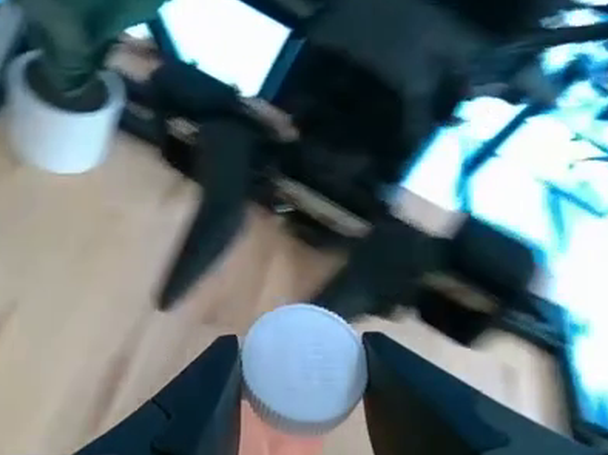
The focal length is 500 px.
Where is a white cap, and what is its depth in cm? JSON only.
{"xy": [304, 370], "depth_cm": 10.0}
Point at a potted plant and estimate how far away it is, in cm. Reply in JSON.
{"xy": [65, 91], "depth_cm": 44.5}
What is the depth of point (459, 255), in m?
0.209
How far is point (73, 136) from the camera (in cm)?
45.6
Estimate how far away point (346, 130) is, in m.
0.215
